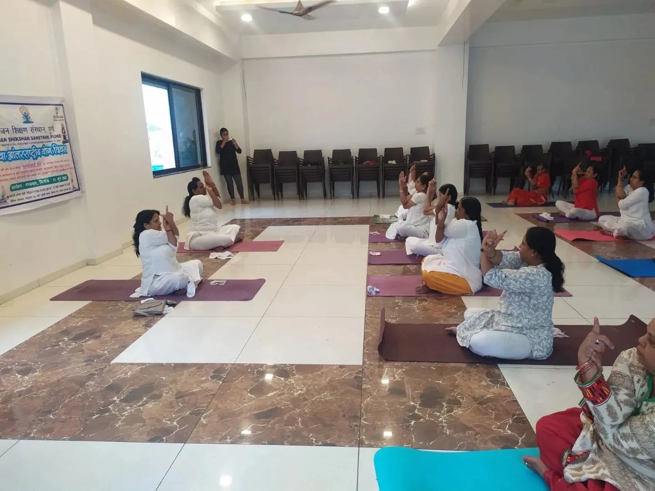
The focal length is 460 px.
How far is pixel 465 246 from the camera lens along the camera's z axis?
354 centimetres

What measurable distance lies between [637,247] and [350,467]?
454 cm

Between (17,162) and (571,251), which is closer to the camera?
(17,162)

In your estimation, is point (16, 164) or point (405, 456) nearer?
point (405, 456)

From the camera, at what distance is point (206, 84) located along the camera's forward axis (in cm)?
845

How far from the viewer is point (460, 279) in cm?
363

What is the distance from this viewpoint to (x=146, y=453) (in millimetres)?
1964

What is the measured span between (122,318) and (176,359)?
927 mm

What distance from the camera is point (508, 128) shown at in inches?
364

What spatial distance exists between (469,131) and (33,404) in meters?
8.86

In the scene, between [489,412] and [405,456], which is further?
[489,412]

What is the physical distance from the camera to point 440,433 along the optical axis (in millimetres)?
2014

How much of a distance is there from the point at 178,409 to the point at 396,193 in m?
7.93

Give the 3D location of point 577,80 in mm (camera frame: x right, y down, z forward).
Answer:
(4895, -3223, 8906)

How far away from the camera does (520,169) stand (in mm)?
8719

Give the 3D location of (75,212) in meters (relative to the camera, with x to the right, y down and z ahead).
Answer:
(-2.61, -0.35, 4.71)

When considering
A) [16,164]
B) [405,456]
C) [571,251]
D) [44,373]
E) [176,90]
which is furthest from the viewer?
[176,90]

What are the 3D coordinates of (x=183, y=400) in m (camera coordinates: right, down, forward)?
(-0.74, 0.80, 2.35)

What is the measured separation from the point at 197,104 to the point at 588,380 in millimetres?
8257

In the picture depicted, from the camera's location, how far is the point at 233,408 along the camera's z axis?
2264mm

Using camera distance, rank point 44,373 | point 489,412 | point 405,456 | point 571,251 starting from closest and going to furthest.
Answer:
point 405,456 < point 489,412 < point 44,373 < point 571,251

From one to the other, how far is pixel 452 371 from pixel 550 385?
49 cm

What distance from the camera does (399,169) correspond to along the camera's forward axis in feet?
29.5
